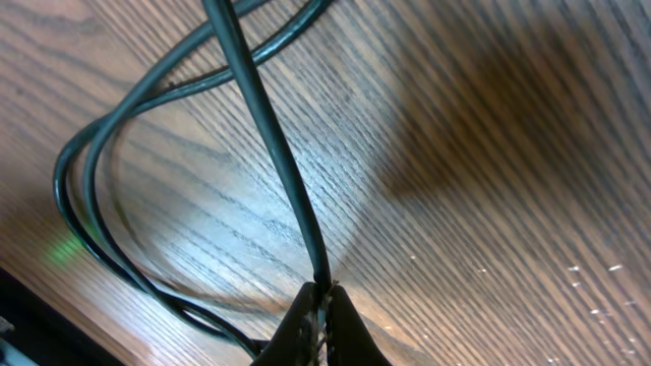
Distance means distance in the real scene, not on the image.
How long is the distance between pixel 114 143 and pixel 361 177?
0.106 m

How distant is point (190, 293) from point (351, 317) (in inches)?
5.13

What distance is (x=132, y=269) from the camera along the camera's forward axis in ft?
0.567

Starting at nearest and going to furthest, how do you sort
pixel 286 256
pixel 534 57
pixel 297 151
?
pixel 534 57 < pixel 297 151 < pixel 286 256

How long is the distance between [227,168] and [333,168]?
4.3cm

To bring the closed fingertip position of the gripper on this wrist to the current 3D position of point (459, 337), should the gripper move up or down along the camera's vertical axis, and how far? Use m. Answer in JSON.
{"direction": "down", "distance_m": 0.029}

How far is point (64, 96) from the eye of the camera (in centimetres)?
13.4

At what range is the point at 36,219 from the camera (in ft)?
0.596

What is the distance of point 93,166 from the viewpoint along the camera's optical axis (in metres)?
0.146

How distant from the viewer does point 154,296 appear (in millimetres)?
178

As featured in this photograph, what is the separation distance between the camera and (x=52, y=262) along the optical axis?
0.649ft

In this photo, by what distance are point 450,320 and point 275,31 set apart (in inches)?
4.92

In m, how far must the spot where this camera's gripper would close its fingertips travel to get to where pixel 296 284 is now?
0.055

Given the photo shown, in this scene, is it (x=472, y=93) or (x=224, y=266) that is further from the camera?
(x=224, y=266)

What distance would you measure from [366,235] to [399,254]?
0.56 inches

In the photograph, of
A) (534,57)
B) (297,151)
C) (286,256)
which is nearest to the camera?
(534,57)

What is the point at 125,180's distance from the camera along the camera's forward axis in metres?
0.147

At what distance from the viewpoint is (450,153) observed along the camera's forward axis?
0.332ft

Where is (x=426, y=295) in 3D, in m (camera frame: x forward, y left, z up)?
(0.130, -0.039, -0.044)

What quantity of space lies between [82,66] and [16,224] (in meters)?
0.127

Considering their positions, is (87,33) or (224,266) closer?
(87,33)

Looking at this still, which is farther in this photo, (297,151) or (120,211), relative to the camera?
(120,211)

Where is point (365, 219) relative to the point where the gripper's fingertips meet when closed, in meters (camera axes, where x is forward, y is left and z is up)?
(0.026, -0.015, 0.021)

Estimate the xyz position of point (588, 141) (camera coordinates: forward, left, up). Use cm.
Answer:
(8.9, -7.1, 1.1)

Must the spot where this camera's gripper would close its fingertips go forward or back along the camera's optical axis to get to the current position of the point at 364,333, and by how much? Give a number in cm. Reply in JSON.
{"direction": "back", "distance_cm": 3.0}

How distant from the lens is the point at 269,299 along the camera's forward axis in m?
0.157

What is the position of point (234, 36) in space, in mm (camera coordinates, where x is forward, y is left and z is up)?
(77, 22, 35)
